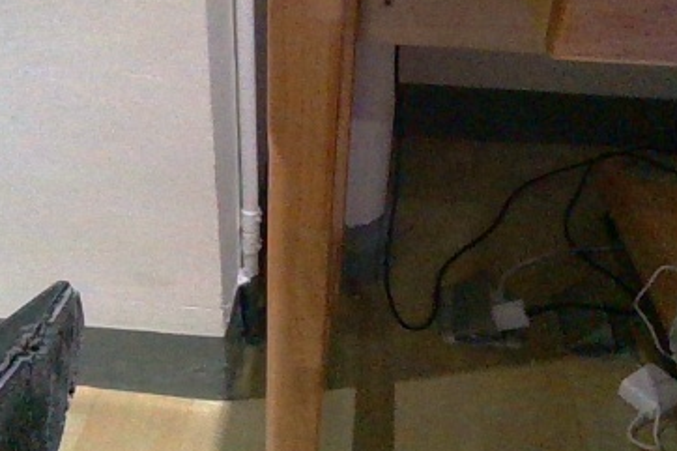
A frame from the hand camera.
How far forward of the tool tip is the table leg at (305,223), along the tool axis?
About 28.2 centimeters.
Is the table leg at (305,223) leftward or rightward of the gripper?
Left.
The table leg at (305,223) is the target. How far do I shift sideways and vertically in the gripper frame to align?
1.1 centimeters to the left, then 18.0 centimeters down.
